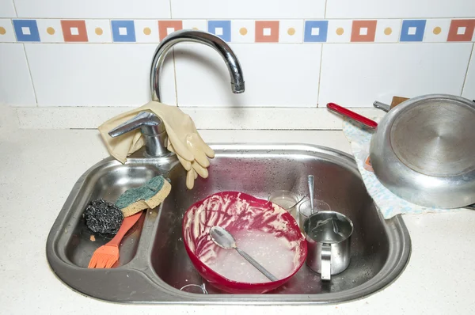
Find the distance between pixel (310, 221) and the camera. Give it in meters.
1.43

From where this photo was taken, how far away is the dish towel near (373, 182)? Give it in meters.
1.41

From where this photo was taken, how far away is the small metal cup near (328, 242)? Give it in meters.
1.35

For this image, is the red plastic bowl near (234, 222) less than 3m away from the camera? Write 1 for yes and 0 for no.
1

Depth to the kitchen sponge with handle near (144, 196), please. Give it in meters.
1.38

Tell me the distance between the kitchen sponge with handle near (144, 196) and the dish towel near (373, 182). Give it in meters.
0.47

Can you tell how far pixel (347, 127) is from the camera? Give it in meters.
1.60

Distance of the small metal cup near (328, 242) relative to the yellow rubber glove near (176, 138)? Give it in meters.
0.38

